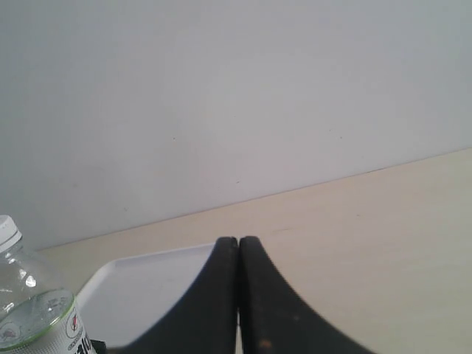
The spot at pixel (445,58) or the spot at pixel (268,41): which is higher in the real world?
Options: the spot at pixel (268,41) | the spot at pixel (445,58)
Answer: the spot at pixel (268,41)
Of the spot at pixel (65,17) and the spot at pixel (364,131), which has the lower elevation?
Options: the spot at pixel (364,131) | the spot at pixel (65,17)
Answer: the spot at pixel (364,131)
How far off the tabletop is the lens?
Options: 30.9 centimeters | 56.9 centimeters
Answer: 30.9 centimeters
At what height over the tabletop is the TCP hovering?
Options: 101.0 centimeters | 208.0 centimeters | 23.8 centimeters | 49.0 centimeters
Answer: 23.8 centimeters
